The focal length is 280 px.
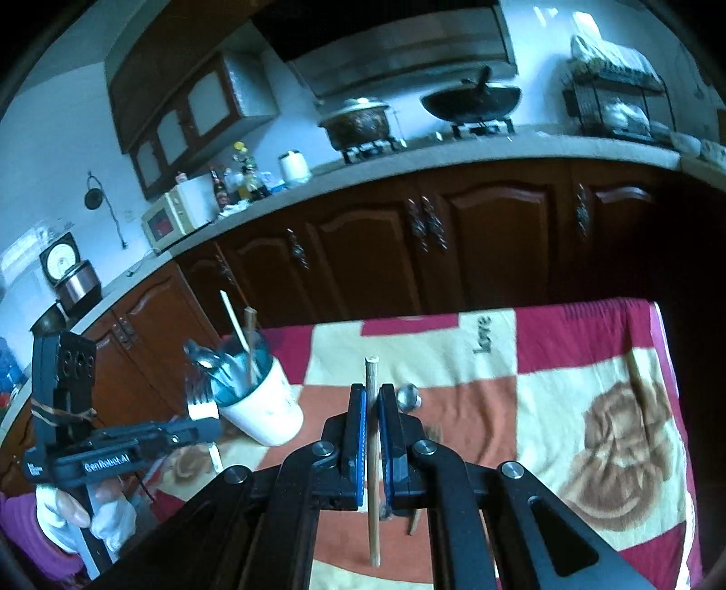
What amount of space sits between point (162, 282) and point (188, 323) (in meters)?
0.258

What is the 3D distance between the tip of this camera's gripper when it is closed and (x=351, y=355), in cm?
32.7

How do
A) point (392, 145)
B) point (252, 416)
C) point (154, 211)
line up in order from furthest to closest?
point (154, 211) → point (392, 145) → point (252, 416)

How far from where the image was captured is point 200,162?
49.07 inches

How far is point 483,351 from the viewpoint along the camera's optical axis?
0.366m

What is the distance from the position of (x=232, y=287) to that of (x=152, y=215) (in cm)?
86.9

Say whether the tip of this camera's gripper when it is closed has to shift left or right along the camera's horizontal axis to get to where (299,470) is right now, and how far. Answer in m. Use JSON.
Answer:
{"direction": "left", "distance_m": 0.020}

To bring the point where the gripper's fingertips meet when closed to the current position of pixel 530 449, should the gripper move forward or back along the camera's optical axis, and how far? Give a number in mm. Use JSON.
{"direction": "forward", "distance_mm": 125}

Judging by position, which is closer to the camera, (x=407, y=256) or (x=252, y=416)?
(x=252, y=416)

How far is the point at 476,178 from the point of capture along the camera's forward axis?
56.7 centimetres

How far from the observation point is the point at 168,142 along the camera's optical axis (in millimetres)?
1018

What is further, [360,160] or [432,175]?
[360,160]

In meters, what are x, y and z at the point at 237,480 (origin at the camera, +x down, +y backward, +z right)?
(0.046, -0.066, -0.037)

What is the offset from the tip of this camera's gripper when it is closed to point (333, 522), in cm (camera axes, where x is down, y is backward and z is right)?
(19.1, -12.9, -3.7)

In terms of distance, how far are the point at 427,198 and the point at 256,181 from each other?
2.656 ft

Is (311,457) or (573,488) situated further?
(573,488)

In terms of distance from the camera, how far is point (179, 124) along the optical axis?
933 mm

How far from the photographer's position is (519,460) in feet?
0.819

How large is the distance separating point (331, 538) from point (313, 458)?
0.259 meters

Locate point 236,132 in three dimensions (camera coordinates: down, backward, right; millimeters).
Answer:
(-949, -1051, -643)

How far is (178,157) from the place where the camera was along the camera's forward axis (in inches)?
42.09

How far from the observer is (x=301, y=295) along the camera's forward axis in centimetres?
100.0

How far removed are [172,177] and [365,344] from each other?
1.648 meters

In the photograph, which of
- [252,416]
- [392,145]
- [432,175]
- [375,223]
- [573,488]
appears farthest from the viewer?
[392,145]

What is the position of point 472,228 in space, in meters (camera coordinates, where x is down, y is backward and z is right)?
(-0.239, -0.650, 0.273)

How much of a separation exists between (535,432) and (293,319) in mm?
974

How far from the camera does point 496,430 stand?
292 millimetres
